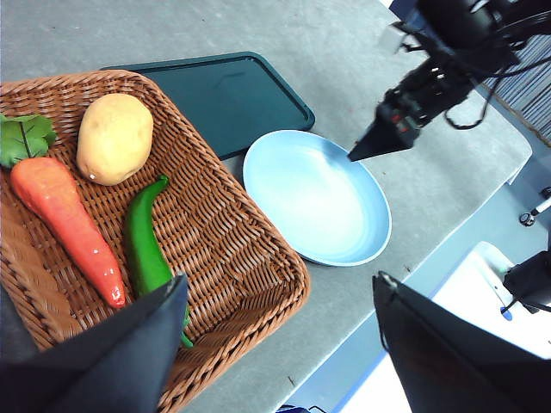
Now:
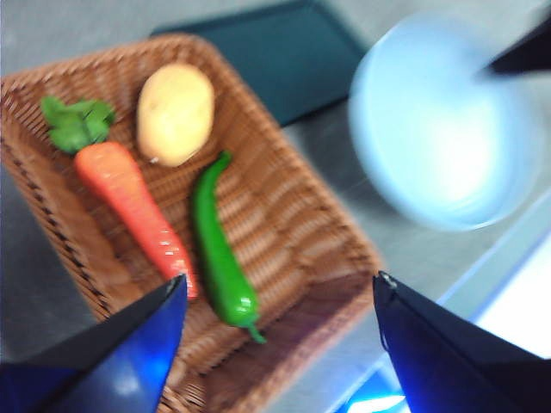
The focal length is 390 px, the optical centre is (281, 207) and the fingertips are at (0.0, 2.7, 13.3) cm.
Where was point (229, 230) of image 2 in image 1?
[164, 247]
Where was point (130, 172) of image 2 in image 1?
[66, 185]
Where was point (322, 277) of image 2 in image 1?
[253, 290]
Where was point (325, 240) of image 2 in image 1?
[257, 254]
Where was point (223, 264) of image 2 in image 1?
[155, 276]
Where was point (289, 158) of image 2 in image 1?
[223, 179]
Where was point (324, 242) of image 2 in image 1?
[255, 256]
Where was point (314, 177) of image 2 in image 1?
[245, 196]
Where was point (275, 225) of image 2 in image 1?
[210, 243]
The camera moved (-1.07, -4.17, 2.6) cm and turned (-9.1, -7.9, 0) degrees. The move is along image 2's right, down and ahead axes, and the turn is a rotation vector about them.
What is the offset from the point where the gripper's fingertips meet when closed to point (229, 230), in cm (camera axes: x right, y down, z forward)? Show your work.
Match in image 1: (164, 247)
Lens distortion: small
Without the rotation = (164, 247) rotated by (9.1, 7.9, 0) degrees = (221, 185)
Disparity in y = 185 - 230 = -45 px
Pixels from centre = 185 - 207 = -22 px
Depth = (focal length * move down - pixels from centre * move ahead) / disparity = (390 * (-4.17) - (-22) * 2.6) / (-45) = (-1626.3 - (-57.2)) / (-45) = -1569.1 / (-45) = 34.9 cm
Right of the camera = (x - centre x) * depth / focal length = (229 - 281) * 34.9 / 390 = -4.7 cm
Down from the camera = (y - centre y) * depth / focal length = (230 - 207) * 34.9 / 390 = 2.1 cm
From the fingertips = (right, down, depth) - fingertips = (-4.7, 2.1, 34.9) - (0.0, 2.7, 13.3) = (-4.7, -0.6, 21.6) cm
Between the fingers? no
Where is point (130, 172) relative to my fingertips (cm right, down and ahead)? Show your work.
Match in image 1: (66, 185)
Lens distortion: small
Without the rotation = (66, 185) rotated by (9.1, 7.9, 0) degrees = (128, 125)
Disparity in y = 125 - 172 = -47 px
Pixels from centre = 125 - 207 = -82 px
Depth = (focal length * move down - pixels from centre * move ahead) / disparity = (390 * (-4.17) - (-82) * 2.6) / (-47) = (-1626.3 - (-213.2)) / (-47) = -1413.1 / (-47) = 30.1 cm
Right of the camera = (x - centre x) * depth / focal length = (130 - 281) * 30.1 / 390 = -11.7 cm
Down from the camera = (y - centre y) * depth / focal length = (172 - 207) * 30.1 / 390 = -2.7 cm
From the fingertips = (right, down, depth) - fingertips = (-11.7, -2.7, 30.1) - (0.0, 2.7, 13.3) = (-11.7, -5.4, 16.8) cm
Between the fingers? no
